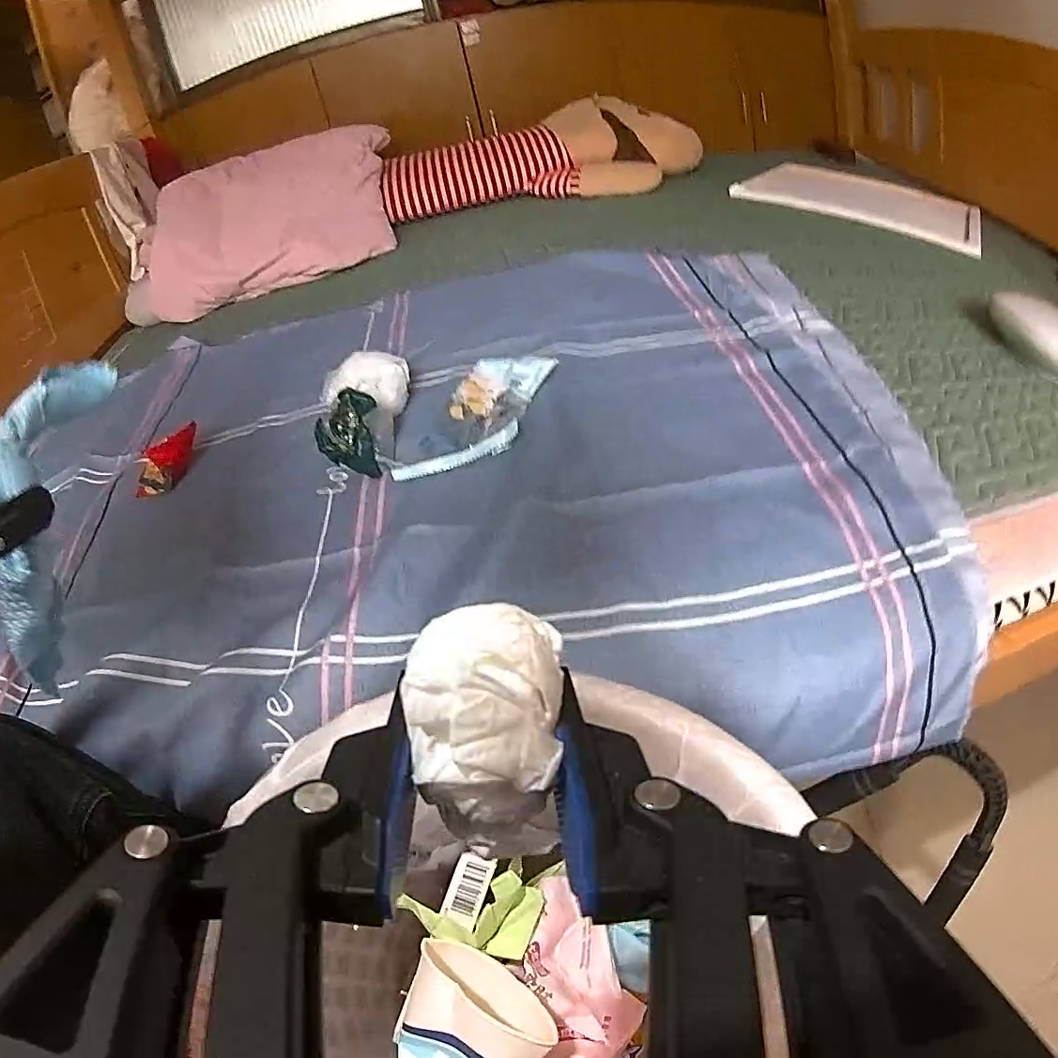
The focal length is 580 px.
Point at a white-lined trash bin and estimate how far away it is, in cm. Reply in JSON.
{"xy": [690, 739], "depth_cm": 20.1}
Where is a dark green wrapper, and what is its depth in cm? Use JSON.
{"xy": [350, 433], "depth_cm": 44.1}
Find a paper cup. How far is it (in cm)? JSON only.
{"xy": [468, 1022], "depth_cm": 21.0}
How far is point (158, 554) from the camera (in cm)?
44.8
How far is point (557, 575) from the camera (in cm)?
34.7
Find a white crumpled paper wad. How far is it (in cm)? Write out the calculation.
Pixel: (482, 682)
Edge pixels: (406, 728), (555, 728)
Size in pixels = 555 - 406 = 149 px
Actual size ≈ 2.6 cm
Distance = focal length * actual size / size in pixels = 580 * 2.6 / 149 = 10.1 cm
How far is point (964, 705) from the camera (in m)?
0.269
